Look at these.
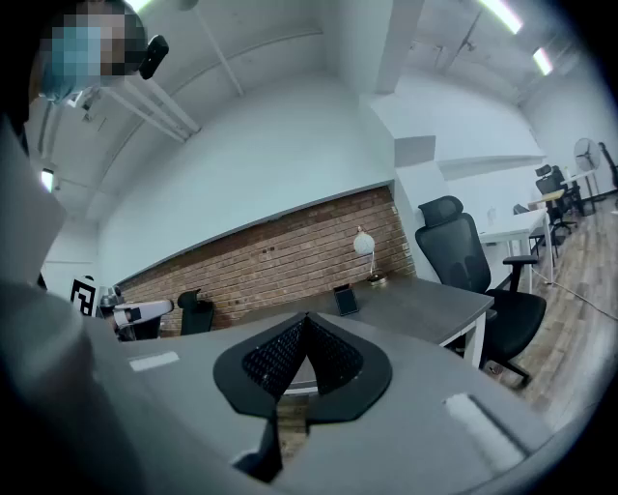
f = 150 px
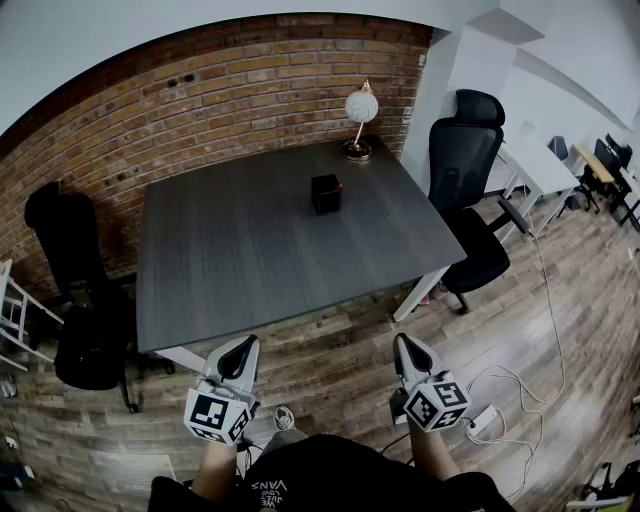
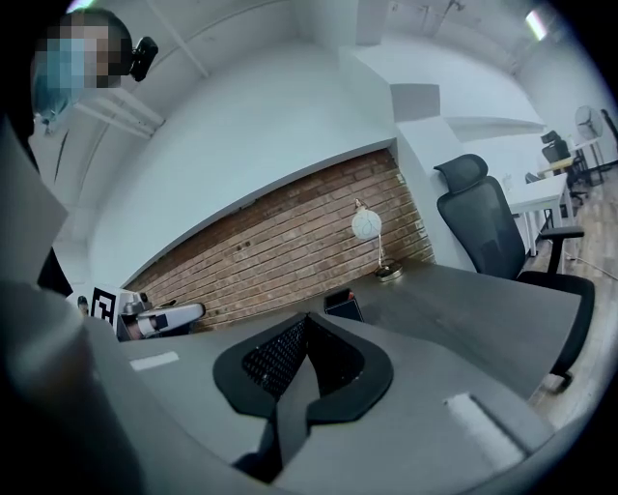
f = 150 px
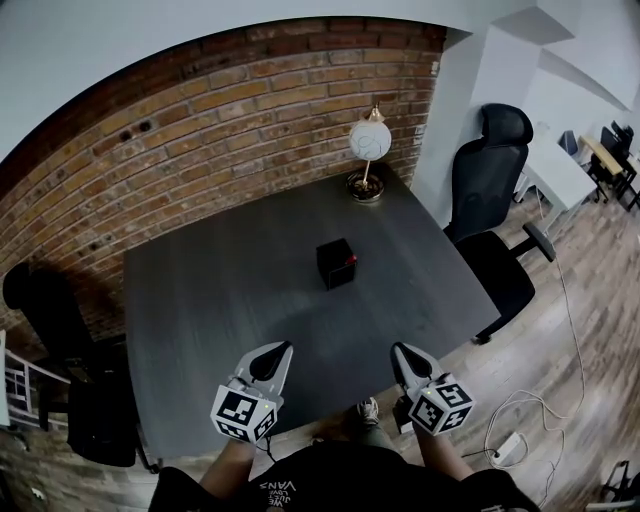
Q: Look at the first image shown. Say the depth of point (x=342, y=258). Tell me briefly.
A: 1.089 meters, roughly.
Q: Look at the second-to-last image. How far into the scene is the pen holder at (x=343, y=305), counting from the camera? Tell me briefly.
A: 0.354 meters.
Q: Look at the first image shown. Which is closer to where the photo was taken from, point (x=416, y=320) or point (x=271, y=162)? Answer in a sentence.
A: That would be point (x=416, y=320).
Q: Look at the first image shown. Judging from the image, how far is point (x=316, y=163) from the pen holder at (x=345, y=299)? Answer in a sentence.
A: I'd say 0.946 meters.
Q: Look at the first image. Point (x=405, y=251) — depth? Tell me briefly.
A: About 1.037 meters.
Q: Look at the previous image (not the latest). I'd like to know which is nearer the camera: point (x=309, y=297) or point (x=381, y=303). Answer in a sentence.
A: That's point (x=381, y=303).
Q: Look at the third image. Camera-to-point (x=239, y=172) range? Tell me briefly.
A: 0.732 meters.
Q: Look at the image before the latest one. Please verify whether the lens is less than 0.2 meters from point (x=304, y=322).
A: Yep.
